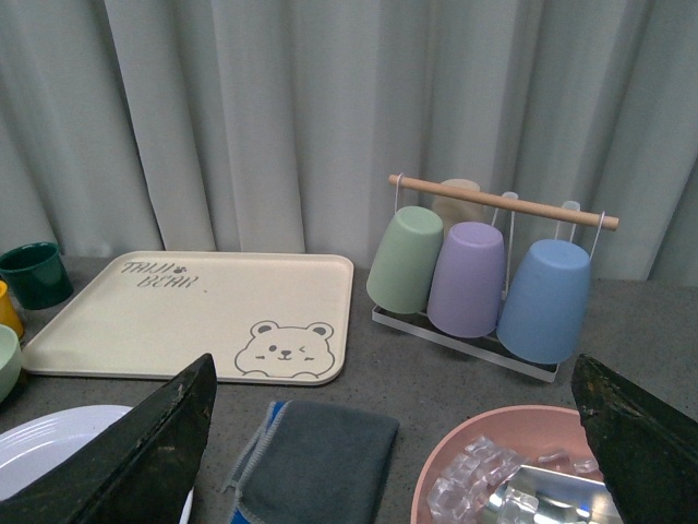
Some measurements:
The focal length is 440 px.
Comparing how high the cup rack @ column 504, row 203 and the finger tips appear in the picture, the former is higher.
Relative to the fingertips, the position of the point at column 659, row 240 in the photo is higher.
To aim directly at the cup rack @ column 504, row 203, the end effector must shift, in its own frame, down.
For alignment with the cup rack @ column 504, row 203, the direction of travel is right.
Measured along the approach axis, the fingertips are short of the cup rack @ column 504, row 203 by 38.7 centimetres.
